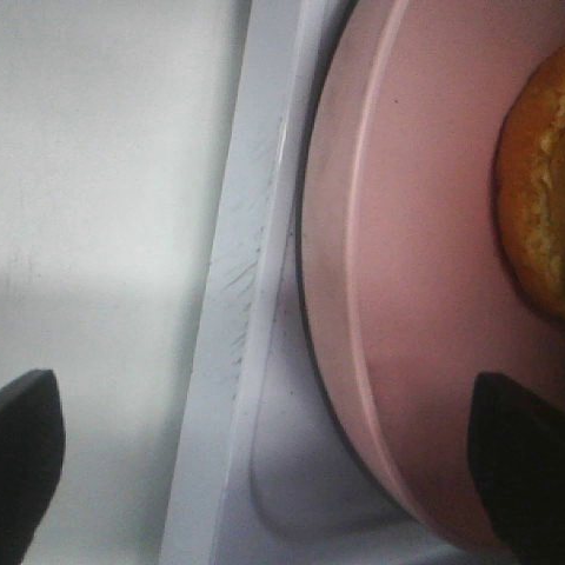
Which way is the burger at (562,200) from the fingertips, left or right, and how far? For the burger at (562,200): 9.2 cm to the right.
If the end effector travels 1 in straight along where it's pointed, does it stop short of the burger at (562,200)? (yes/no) Yes.
